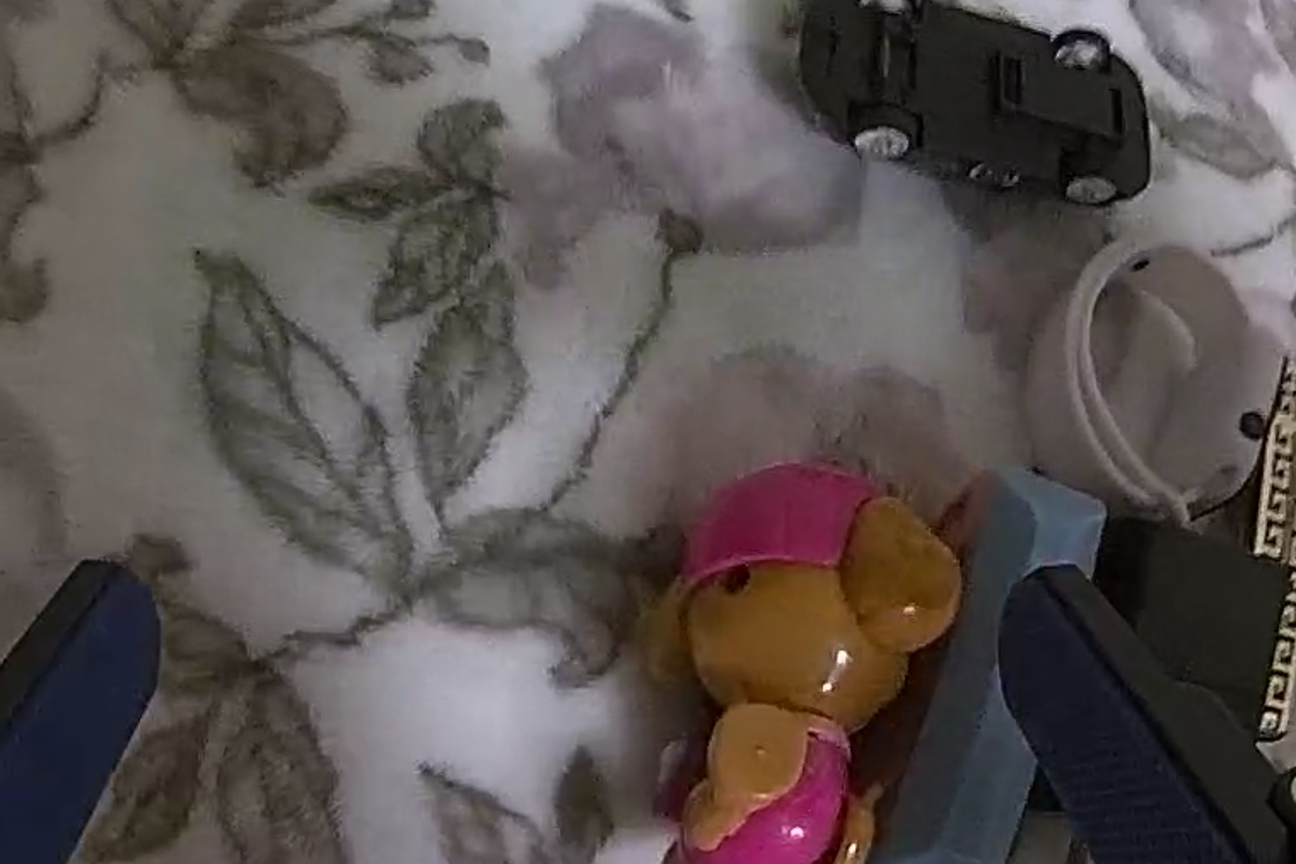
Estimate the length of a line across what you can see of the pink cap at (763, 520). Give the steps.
Actual size ≈ 2.4 cm
Edges: (693, 530), (864, 507)
Apparent size = sqrt((864 - 693)^2 + (530 - 507)^2) = 173 px
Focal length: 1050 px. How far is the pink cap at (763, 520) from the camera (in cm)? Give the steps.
Depth = focal length * actual size / apparent size = 1050 * 2.4 / 173 = 14.6 cm
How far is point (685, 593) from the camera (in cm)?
14.4
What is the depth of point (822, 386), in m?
0.178
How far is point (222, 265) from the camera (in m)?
0.167
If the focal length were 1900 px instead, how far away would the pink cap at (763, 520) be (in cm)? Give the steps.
Depth = focal length * actual size / apparent size = 1900 * 2.4 / 173 = 26.4 cm
